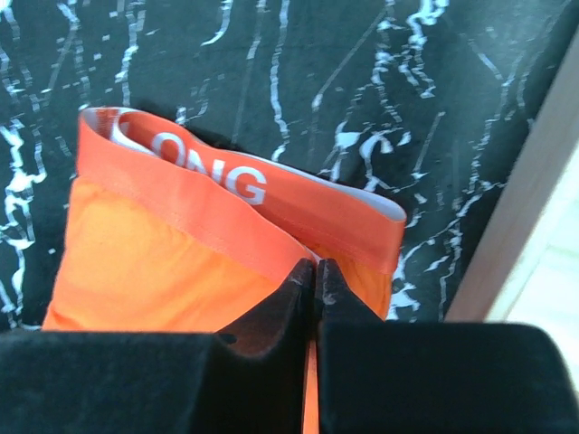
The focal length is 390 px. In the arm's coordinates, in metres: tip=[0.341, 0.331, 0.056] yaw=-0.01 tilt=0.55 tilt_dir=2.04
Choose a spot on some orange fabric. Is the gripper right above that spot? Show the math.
Orange fabric: at (197, 219)
Where the gripper would land: (333, 238)
Gap right in the picture ~ -0.063 m
Gap up in the picture ~ 0.004 m
Picture right, in the arm's axes = (cos(yaw), sin(yaw)) = (cos(-0.01), sin(-0.01)) = (1.000, -0.010)
Picture up, in the arm's axes = (-sin(yaw), cos(yaw)) = (0.010, 1.000)
Move = gap right * picture right + gap up * picture up = -0.063 * (1.000, -0.010) + 0.004 * (0.010, 1.000) = (-0.063, 0.005) m
Target = tip + move = (0.341, 0.331) + (-0.063, 0.005) = (0.278, 0.336) m
Distance to move = sqrt((-0.063)**2 + 0.005**2) = 0.063 m
Lined up (within 0.02 m)? 0.063 >= 0.02, so no
